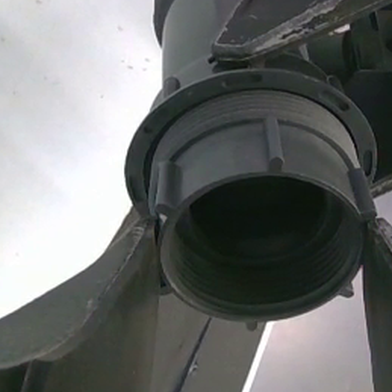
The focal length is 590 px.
point [150, 50] camera distance = 45 centimetres.
point [52, 376] camera distance = 7 centimetres.
point [314, 229] camera distance = 16 centimetres.
point [257, 164] camera distance = 13 centimetres.
